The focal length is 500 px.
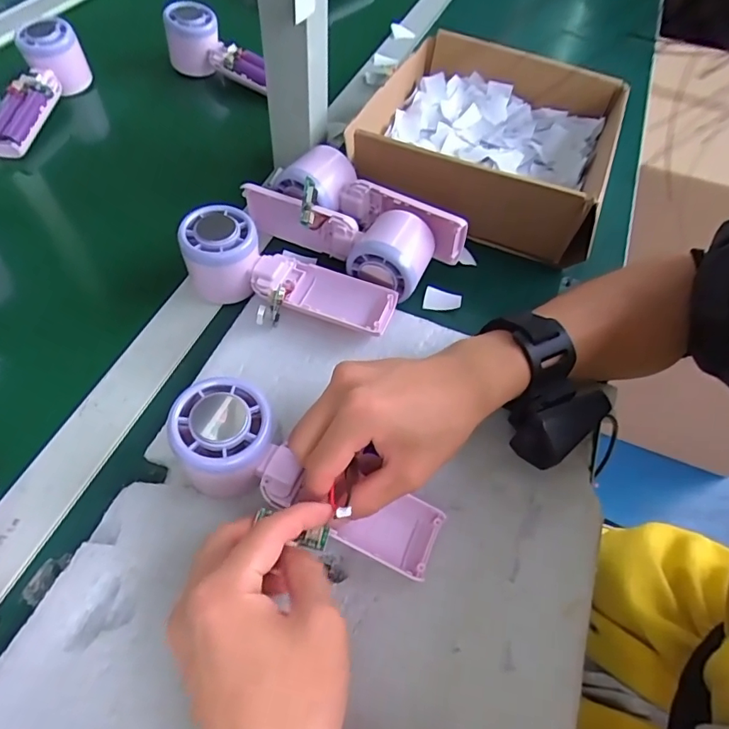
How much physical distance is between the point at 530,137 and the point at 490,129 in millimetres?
42

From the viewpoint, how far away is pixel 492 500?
1.049ft

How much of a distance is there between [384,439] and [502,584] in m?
0.116

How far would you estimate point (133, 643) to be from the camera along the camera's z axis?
10.31 inches

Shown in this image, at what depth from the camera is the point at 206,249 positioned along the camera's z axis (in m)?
0.358

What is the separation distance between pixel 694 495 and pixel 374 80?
3.549ft

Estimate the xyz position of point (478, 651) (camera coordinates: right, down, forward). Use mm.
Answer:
(61, 155, 271)

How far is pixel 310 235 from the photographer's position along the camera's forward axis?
0.422 meters

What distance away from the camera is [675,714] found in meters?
0.345

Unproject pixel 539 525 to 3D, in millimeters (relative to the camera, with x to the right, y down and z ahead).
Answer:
(110, 101, 315)

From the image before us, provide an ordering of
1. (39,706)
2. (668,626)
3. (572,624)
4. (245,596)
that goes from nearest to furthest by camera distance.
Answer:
(245,596) < (39,706) < (572,624) < (668,626)

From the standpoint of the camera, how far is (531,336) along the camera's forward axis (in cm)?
31.0

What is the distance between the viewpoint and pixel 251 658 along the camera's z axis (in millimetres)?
193

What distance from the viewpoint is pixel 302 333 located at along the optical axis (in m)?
0.374

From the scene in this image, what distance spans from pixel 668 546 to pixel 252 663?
1.314 ft

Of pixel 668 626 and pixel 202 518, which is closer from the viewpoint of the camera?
pixel 202 518

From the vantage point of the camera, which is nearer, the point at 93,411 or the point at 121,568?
the point at 121,568

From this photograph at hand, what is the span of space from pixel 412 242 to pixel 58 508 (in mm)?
313

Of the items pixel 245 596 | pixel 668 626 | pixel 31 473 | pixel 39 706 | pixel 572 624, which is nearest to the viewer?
pixel 245 596

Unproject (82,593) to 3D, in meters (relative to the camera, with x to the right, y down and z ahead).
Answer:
(-0.153, 0.124, 0.273)

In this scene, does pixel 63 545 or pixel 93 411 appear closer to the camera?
pixel 63 545

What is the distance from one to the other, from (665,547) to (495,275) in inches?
11.02

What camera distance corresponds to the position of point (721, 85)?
789 mm
